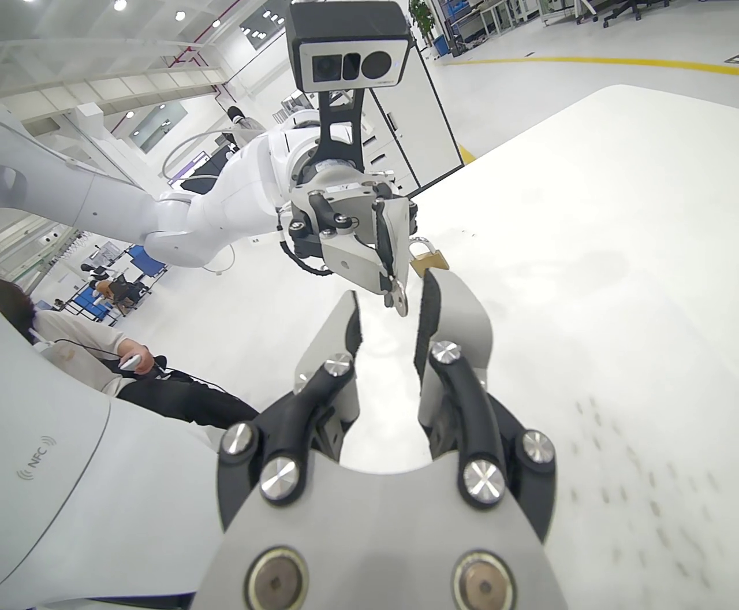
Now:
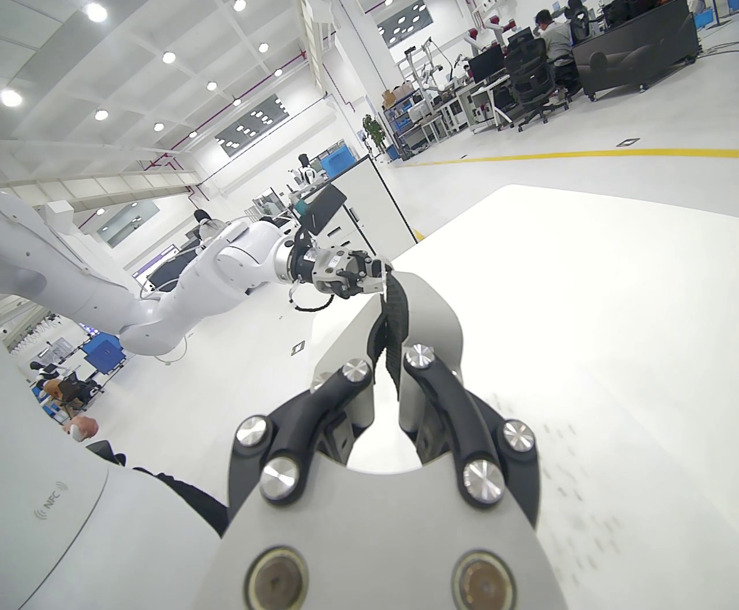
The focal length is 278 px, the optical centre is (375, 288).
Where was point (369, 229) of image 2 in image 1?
[408, 141]
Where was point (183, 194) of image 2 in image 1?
[209, 95]
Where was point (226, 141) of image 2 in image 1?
[252, 30]
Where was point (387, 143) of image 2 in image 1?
[435, 33]
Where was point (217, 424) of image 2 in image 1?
[249, 334]
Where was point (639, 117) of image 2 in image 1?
out of view
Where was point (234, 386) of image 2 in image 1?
[264, 301]
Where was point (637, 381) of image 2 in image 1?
out of view
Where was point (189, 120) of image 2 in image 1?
[211, 6]
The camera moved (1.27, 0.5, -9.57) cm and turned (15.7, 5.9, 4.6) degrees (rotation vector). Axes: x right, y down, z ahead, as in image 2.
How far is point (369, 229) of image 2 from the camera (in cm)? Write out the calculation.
In image 1: (408, 141)
Lens distortion: small
Without the rotation = (408, 141) rotated by (-15.7, -5.9, -4.6) degrees = (369, 228)
Disparity in y = 228 - 229 = -1 px, too small to triangulate
Depth: about 229.4 cm
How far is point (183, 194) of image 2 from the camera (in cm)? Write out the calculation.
In image 1: (209, 95)
Lens distortion: too large to triangulate
Depth: about 579.6 cm
